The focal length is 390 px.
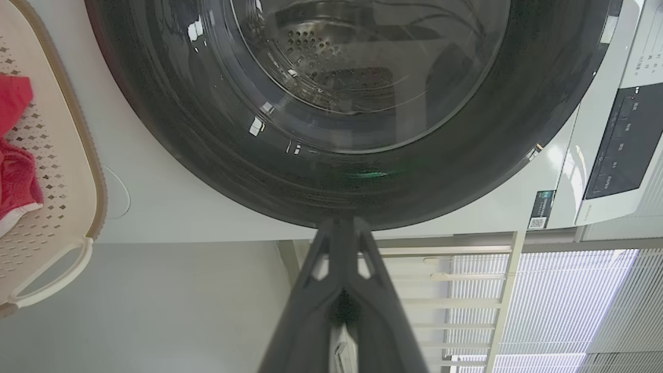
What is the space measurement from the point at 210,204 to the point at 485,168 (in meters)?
0.348

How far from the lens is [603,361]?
1.856m

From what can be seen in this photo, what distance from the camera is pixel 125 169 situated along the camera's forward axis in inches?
19.27

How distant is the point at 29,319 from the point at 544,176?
68.9 centimetres

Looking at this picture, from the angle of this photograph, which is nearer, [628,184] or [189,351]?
[628,184]

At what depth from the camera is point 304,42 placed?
410mm

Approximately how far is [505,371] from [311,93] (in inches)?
80.30

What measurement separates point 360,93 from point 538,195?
10.39 inches

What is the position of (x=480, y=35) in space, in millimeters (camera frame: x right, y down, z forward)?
(148, -149, 365)

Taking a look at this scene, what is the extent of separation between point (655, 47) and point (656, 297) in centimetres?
178.6

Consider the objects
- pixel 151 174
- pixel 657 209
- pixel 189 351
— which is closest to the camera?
pixel 151 174

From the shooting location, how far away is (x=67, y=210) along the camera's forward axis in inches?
17.52

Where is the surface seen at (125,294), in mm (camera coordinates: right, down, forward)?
(-375, 198, 715)

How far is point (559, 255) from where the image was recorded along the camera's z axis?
1560mm

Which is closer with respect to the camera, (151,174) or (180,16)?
(180,16)

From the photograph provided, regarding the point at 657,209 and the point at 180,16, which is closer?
the point at 180,16

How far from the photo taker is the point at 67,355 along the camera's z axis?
57.2 cm

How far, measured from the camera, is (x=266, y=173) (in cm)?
43.9

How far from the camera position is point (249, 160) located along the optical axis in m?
0.432

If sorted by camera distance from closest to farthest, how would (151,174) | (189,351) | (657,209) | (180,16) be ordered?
(180,16)
(151,174)
(189,351)
(657,209)

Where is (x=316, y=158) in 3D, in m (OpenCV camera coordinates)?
(-0.017, -0.033, 0.439)

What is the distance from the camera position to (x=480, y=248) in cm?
146.5

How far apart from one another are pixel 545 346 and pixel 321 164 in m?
1.918
